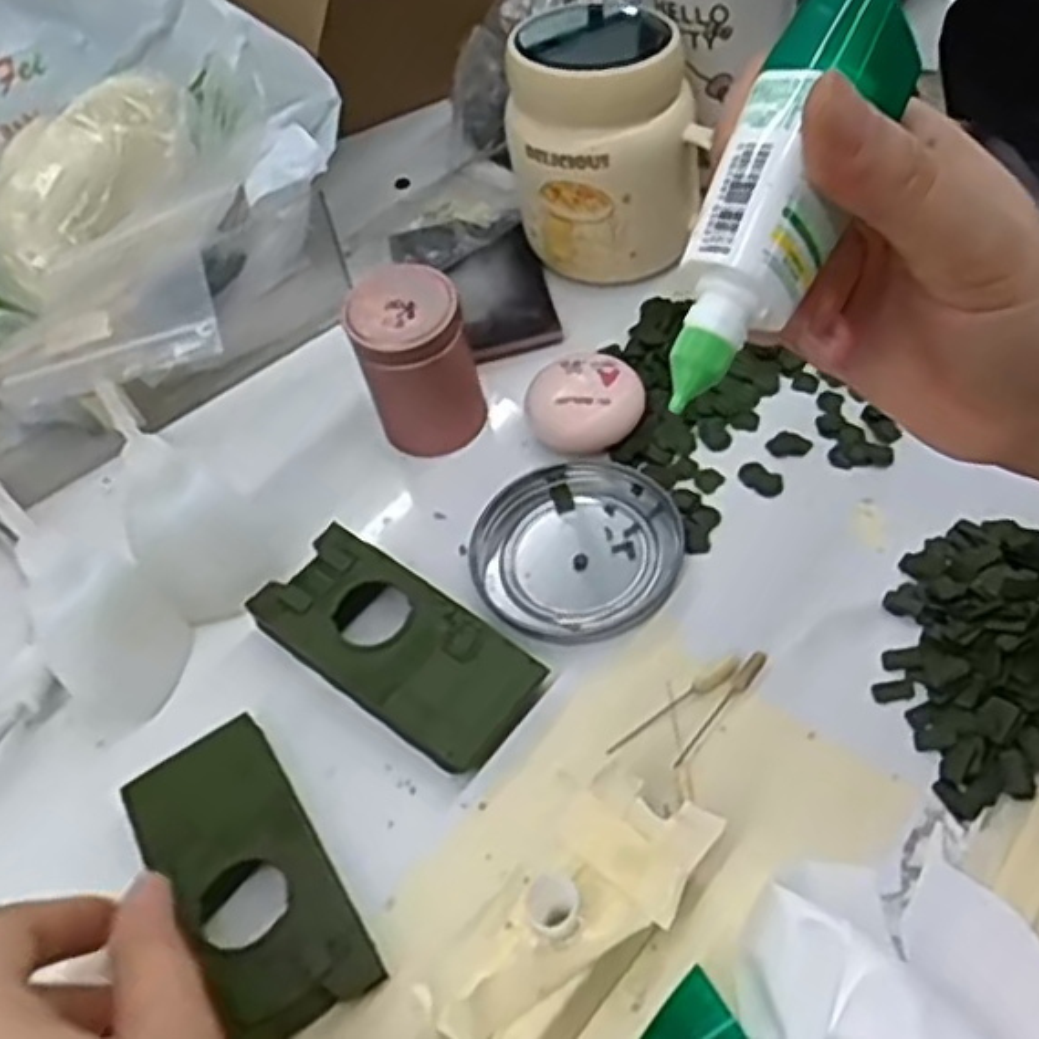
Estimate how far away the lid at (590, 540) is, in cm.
41.1
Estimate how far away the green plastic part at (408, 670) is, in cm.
38.1
